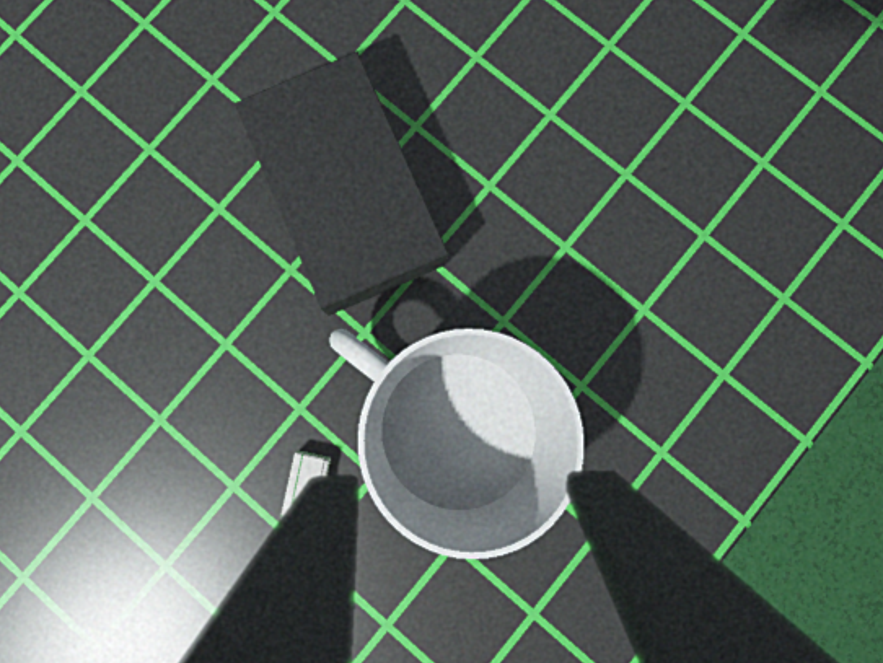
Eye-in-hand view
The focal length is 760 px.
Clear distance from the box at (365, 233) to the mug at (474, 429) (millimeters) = 12 mm
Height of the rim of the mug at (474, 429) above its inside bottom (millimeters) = 66 mm
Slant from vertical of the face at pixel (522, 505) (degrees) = 5°
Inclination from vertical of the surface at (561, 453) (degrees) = 4°
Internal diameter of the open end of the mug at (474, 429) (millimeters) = 84 mm
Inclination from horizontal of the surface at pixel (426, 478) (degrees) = 0°
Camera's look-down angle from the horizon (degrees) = 85°
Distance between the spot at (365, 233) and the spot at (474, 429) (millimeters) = 108 mm
